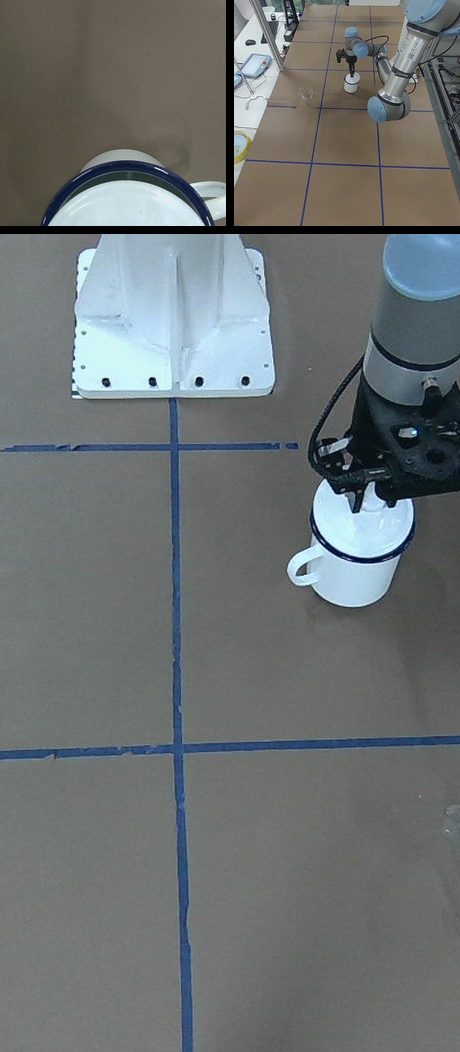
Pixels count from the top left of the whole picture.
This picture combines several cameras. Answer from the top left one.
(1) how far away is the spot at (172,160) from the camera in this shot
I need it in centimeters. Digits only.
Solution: 28.5
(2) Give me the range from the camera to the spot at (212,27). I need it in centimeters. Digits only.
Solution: 28.6
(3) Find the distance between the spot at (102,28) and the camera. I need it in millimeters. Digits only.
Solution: 288
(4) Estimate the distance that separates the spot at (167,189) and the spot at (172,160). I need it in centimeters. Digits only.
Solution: 10.5
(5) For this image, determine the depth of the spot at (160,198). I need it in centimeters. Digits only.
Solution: 15.6
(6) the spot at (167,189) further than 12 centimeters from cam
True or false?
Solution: True.
